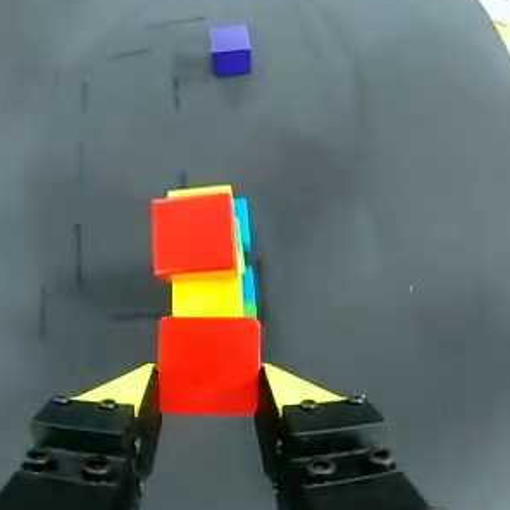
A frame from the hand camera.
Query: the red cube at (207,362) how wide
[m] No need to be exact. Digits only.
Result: 0.03
